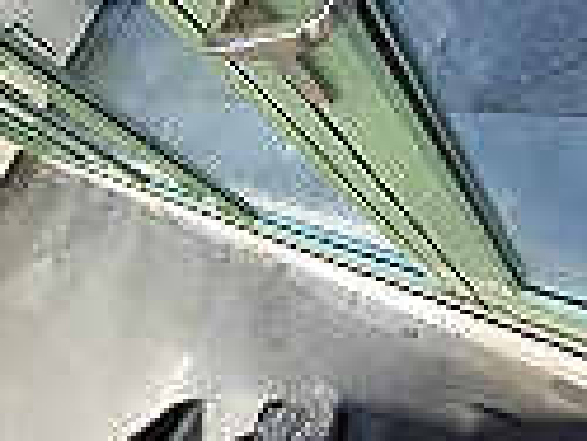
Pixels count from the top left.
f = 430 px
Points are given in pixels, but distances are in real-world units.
Query: Determine the distance from the spot at pixel (241, 269) to the spot at pixel (392, 340). Reply in plain English.
Result: Somewhere around 0.70m.
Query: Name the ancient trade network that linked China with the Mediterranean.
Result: The Silk Road
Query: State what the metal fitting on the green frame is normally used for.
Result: Pulling or pushing it open
Query: How distant is the pale sill at pixel (354, 283) from the point at pixel (274, 44)? Reply in plain English.
Result: About 1.17m.
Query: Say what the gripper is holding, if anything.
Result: Nothing visible
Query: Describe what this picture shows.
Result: A tilted view of green-framed glass panels with a metal handle, standing along a pale strip beside a grey concrete-like surface, with dark gripper parts at the bottom edge.
Query: Which one is closer to the lens, the point at pixel (274, 44) or the pale sill at pixel (354, 283), in this image? Reply in plain English.
Result: The nearer one is the point at pixel (274, 44).
